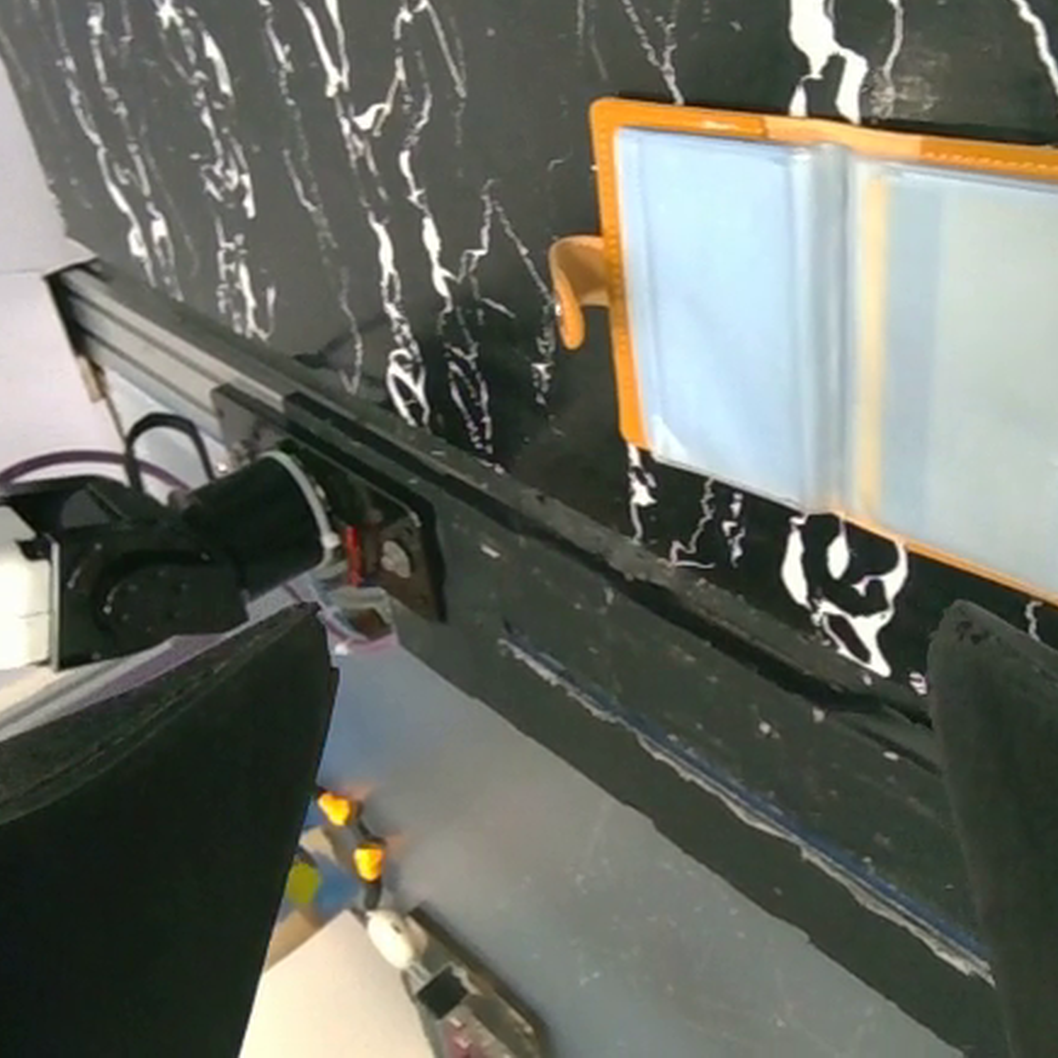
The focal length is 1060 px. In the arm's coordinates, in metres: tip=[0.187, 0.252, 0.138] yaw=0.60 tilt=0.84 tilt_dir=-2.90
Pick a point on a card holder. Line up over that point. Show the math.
Card holder: at (899, 299)
Where the gripper would land: (1033, 351)
Offset right in the picture ≈ -0.032 m
Offset up in the picture ≈ 0.000 m
Picture right, in the arm's axes = (cos(yaw), sin(yaw)) = (cos(0.60), sin(0.60)) = (0.825, 0.565)
Picture up, in the arm's axes = (-sin(yaw), cos(yaw)) = (-0.565, 0.825)
Move = offset right × picture right + offset up × picture up = -0.032 × (0.825, 0.565) + 0.000 × (-0.565, 0.825) = (-0.026, -0.018) m
New position = tip + move = (0.187, 0.252) + (-0.026, -0.018) = (0.161, 0.234) m
Length of the move = √((-0.026)² + (-0.018)²) = 0.032 m
Lined up already (within 0.02 m)? 0.032 ≥ 0.02, so no
